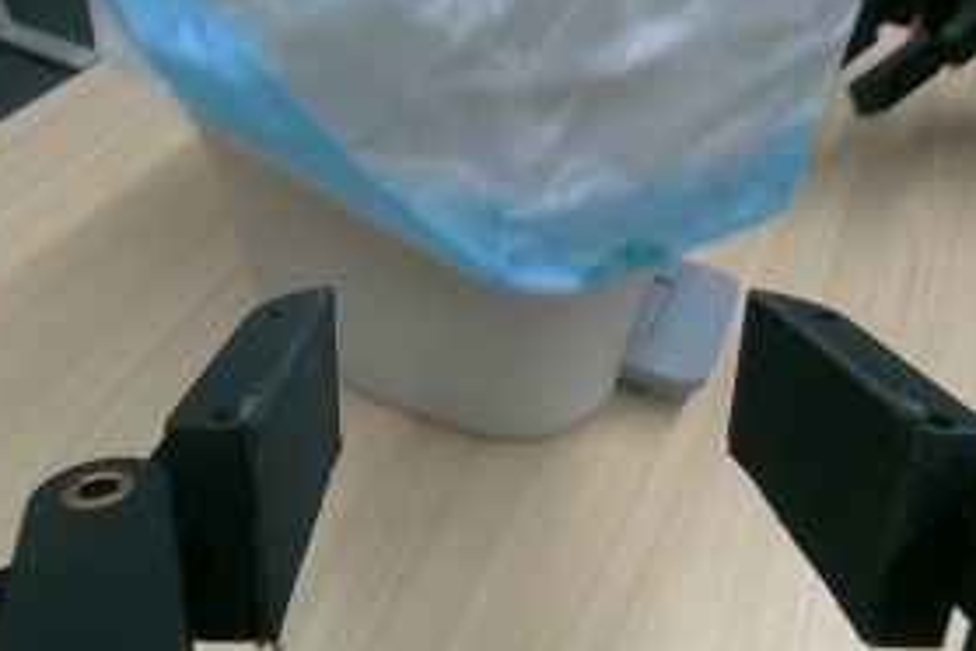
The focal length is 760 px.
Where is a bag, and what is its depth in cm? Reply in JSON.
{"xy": [526, 54], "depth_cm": 15.8}
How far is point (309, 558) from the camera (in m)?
0.28
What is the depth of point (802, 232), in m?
0.40
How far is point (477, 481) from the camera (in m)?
0.30
